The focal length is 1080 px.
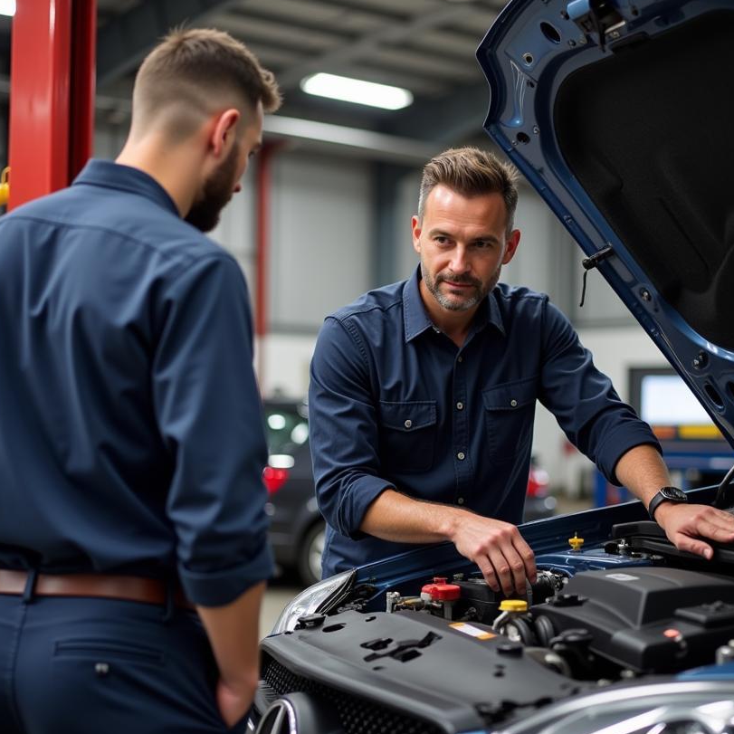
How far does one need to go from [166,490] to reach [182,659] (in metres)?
0.22

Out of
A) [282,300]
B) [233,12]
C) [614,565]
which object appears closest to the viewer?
[614,565]

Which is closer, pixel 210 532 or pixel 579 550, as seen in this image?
pixel 210 532

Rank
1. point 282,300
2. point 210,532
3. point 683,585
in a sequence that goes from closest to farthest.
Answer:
point 210,532 < point 683,585 < point 282,300

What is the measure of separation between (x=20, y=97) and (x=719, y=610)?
8.66ft

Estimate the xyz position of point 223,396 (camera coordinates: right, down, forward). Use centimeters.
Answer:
(-18, 4, 137)

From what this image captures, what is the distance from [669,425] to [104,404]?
7469 mm

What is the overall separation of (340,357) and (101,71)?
8.74 m

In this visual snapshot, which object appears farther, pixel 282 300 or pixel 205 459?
pixel 282 300

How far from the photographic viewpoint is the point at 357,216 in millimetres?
13611

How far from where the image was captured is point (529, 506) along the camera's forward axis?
7.78 meters

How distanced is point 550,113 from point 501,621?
1.09 meters

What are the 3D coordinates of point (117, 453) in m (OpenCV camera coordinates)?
(-0.32, 0.11, 1.40)

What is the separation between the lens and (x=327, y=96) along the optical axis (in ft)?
40.9

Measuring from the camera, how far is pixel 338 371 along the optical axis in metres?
2.56

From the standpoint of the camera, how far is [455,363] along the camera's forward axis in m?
2.61

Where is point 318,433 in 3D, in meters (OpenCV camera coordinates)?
(-0.11, 0.16, 2.53)

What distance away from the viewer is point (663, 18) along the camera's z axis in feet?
6.26

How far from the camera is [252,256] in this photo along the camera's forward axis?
41.8 feet

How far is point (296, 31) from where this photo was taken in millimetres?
10792

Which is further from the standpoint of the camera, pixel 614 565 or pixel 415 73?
pixel 415 73

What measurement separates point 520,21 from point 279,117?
1028 cm

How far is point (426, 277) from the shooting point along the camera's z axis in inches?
101
